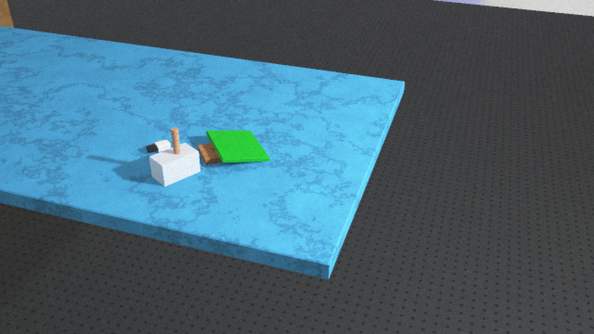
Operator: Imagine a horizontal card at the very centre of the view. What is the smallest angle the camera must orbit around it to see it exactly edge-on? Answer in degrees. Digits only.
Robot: 32
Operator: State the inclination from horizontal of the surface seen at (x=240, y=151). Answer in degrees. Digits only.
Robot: 11
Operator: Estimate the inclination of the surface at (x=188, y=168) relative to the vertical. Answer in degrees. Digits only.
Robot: 0
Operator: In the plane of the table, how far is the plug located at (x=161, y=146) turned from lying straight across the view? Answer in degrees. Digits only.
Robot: 34
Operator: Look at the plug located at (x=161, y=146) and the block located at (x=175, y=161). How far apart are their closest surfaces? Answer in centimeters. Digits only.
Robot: 5.8
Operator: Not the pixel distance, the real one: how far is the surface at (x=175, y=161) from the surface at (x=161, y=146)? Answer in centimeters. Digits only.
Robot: 10.9
